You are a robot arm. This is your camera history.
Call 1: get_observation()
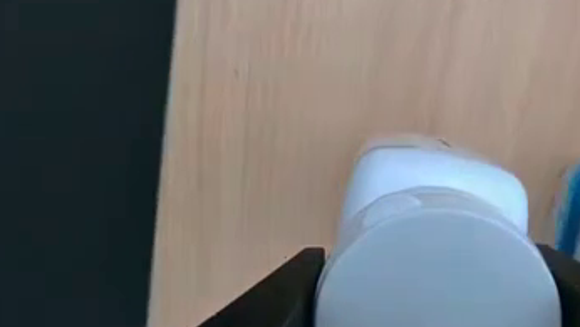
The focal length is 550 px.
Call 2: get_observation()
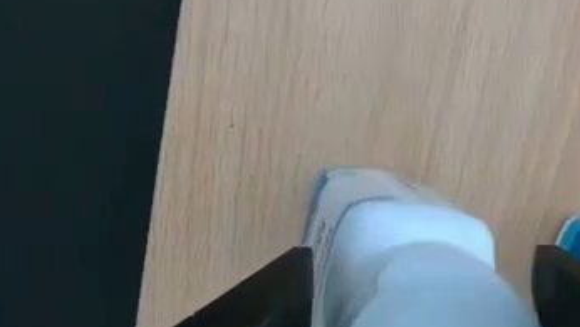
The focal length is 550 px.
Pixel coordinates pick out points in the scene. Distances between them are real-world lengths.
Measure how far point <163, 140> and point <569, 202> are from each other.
5.3 inches

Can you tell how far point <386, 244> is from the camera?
3.9 inches

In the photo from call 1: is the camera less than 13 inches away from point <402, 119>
yep

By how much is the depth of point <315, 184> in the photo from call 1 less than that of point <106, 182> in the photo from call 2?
1.4 inches

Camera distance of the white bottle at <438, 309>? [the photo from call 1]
3.2 inches

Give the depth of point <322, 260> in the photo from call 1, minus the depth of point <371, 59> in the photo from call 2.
-2.7 inches

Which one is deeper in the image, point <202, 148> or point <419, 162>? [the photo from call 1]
point <202, 148>

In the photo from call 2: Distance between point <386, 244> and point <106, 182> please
5.5 inches

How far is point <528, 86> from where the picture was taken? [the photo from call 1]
6.8 inches

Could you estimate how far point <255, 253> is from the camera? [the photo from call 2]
6.8 inches

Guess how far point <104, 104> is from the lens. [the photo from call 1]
8.4 inches

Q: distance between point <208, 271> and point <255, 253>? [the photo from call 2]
0.6 inches

